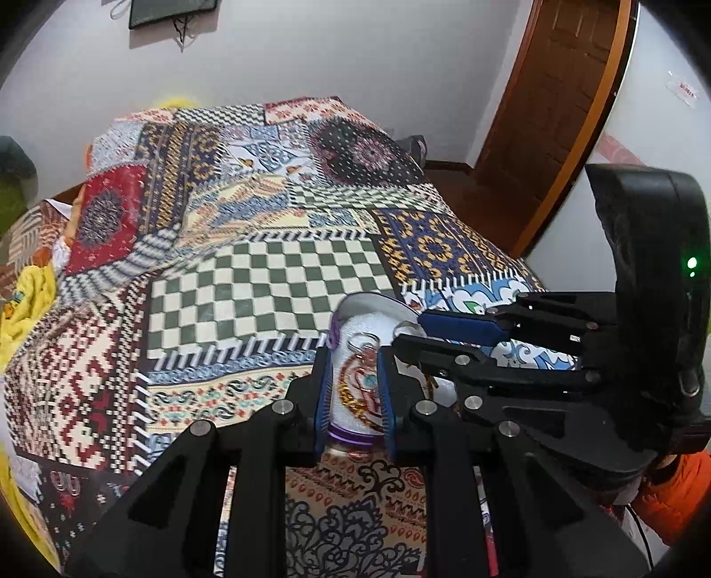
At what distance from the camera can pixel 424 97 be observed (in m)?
1.369

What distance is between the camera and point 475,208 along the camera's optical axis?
1685 mm

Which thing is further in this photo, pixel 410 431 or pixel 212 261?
pixel 212 261

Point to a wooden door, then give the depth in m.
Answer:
(555,111), 1.116 m

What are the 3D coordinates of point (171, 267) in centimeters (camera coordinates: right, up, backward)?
(-16.3, 1.7, -20.0)

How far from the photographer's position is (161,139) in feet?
1.234

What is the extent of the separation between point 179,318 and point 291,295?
9.0 cm

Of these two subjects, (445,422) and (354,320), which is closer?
(445,422)

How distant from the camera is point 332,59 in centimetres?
100.3

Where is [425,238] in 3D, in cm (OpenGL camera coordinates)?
(7.9, 5.5, -30.3)

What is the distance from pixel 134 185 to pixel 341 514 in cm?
53.8

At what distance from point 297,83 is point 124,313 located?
1.359 m

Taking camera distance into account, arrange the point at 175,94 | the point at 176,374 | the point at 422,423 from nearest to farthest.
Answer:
the point at 422,423 → the point at 176,374 → the point at 175,94

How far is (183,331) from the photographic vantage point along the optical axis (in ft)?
0.542

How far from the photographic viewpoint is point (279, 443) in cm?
6.5

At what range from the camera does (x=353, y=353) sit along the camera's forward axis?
16.1 cm

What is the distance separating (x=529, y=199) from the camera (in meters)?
1.526

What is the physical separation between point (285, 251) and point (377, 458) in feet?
0.577

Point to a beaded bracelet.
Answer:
(359, 391)
